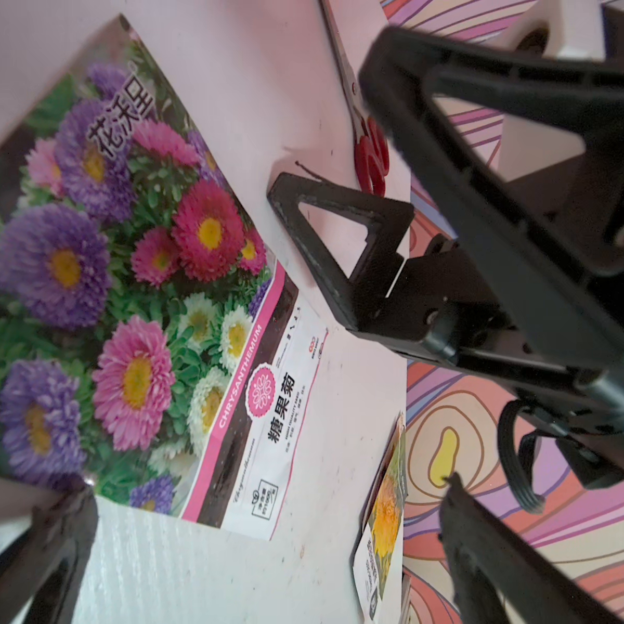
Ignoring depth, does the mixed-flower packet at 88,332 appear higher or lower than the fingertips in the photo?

higher

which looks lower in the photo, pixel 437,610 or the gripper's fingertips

pixel 437,610

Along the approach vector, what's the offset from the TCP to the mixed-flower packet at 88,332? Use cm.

1.9 centimeters

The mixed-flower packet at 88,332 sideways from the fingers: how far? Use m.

0.047 meters to the left

